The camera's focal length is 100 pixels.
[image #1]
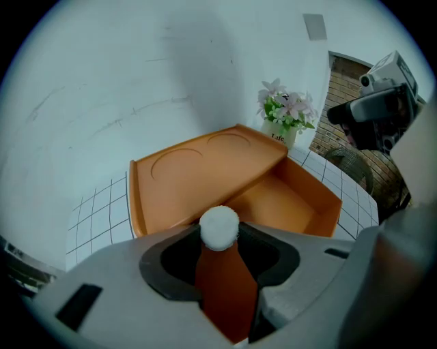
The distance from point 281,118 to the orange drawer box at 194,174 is 27.4 cm.
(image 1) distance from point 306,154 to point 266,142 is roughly 22.4 cm
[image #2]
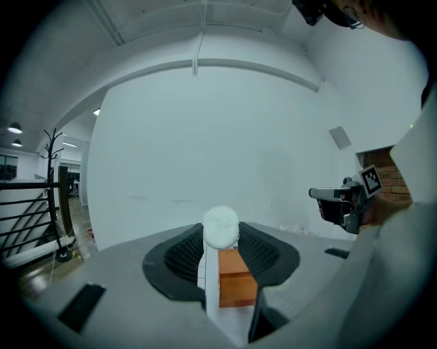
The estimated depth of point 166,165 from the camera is 58.6 cm.
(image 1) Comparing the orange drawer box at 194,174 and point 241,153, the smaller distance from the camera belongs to the orange drawer box at 194,174.
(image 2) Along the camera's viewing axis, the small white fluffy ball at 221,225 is 9.0 cm out.
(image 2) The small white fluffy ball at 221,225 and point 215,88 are 84.7 cm apart.
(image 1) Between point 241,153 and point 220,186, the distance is 7.0 cm.
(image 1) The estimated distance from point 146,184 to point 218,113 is 32.8 cm.
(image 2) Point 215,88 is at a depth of 61.4 cm.
